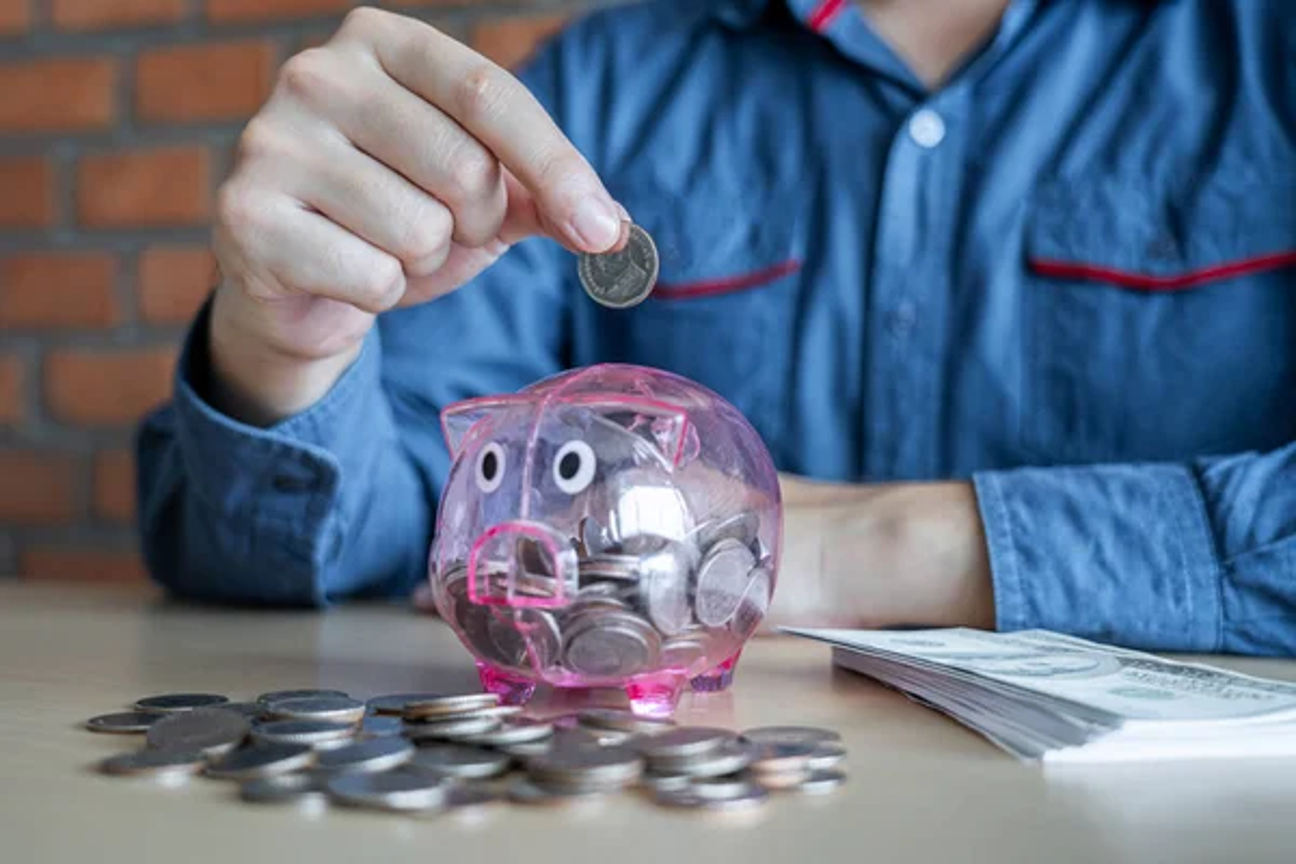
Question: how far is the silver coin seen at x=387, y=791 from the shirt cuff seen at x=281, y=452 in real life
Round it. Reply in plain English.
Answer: 26cm

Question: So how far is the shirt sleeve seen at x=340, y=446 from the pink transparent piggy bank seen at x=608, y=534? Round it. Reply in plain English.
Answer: It comes to 23cm.

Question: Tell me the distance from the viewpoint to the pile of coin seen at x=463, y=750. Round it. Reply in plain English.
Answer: The pile of coin seen at x=463, y=750 sits about 44cm away.

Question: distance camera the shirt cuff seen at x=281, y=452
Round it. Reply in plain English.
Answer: I'd estimate 66cm.

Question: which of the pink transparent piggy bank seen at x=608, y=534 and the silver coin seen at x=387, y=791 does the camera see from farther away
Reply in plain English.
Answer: I think the pink transparent piggy bank.

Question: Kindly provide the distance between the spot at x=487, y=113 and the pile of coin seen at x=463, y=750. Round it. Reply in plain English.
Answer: Around 18cm, point to point.

